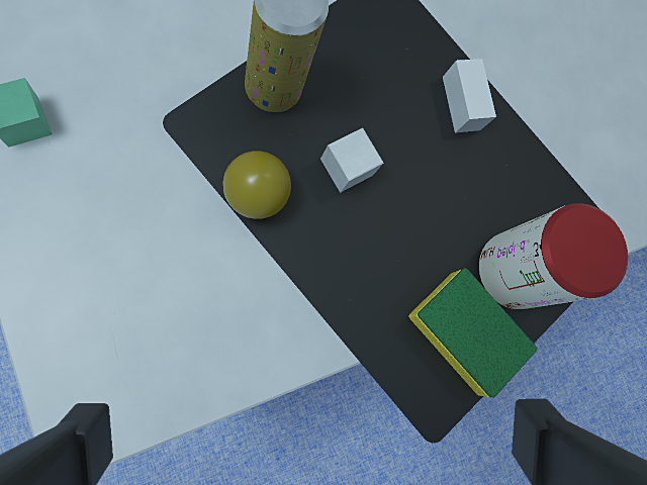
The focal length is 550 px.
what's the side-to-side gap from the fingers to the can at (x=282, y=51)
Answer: 22 mm left
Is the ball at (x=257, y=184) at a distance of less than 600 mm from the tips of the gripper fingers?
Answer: yes
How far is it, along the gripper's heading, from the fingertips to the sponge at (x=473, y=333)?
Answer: 316 mm
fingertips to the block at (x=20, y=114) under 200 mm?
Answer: no
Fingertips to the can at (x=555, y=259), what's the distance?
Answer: 322 mm
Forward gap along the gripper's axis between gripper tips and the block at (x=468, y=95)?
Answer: 398 mm
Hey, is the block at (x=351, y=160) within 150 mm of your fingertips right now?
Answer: no
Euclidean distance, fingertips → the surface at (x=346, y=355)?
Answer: 340 mm
